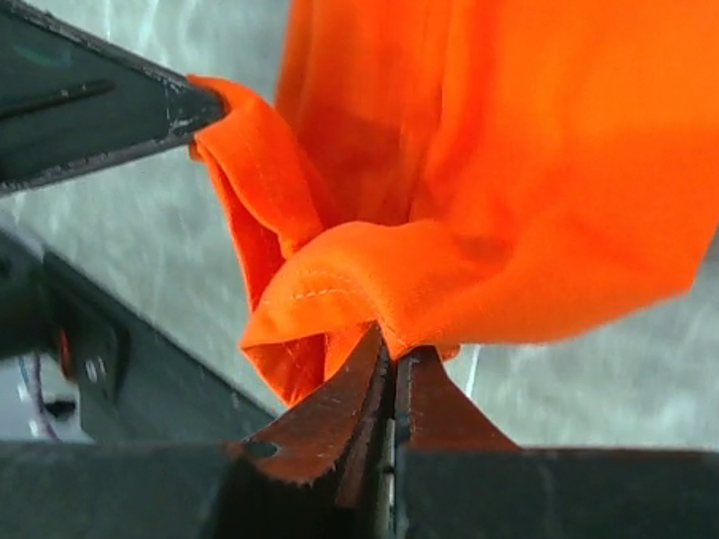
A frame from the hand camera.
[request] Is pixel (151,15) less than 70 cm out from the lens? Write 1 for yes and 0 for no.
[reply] 1
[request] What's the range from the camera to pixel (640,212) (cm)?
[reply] Along the camera's viewing axis, pixel (640,212) is 20.3 cm out.
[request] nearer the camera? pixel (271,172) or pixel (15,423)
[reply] Comparing pixel (271,172) and pixel (15,423), the smaller distance from the camera belongs to pixel (271,172).
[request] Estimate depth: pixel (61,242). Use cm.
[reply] Measured from the camera, pixel (61,242) is 48.6 cm away.
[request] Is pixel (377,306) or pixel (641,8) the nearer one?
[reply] Of pixel (377,306) and pixel (641,8), the one in front from the camera's view is pixel (377,306).
